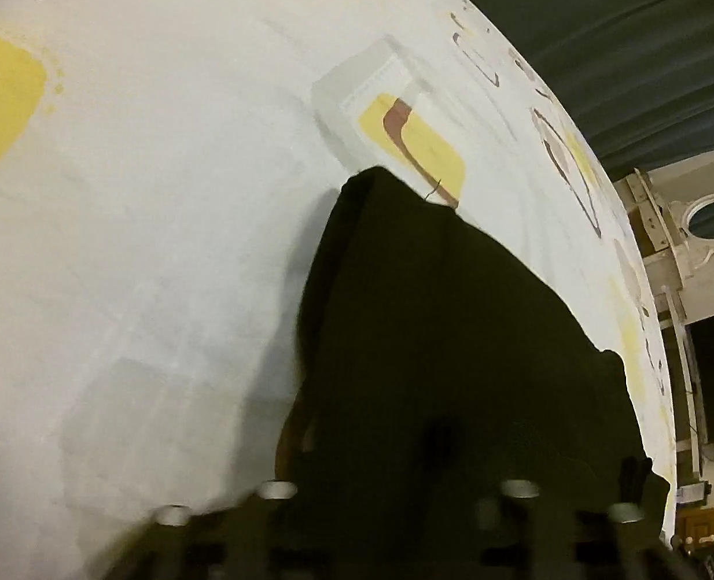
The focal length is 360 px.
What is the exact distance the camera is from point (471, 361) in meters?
0.13

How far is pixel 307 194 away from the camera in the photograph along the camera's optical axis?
0.14 metres

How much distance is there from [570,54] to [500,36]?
5.699 ft

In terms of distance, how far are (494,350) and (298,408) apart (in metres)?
0.08

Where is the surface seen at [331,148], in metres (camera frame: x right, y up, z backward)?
(-0.013, 0.068, -0.160)

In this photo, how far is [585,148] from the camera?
3.575 feet

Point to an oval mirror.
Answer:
(713, 218)

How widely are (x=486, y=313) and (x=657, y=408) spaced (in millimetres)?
748

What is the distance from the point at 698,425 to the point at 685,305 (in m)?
1.02

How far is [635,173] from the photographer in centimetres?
235.4

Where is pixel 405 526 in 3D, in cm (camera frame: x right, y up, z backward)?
(1.3, -6.7, -8.5)

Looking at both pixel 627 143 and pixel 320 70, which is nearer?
pixel 320 70

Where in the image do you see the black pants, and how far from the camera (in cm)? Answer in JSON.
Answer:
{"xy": [453, 317], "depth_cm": 12.9}

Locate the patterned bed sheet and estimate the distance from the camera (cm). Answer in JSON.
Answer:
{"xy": [135, 235], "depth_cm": 9.1}

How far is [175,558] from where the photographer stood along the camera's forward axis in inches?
2.05

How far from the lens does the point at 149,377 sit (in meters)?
0.08

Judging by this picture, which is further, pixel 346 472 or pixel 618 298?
pixel 618 298

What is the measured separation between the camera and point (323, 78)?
0.18m

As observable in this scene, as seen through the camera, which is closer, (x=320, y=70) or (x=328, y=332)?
(x=328, y=332)

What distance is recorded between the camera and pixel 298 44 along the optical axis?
18.1 centimetres
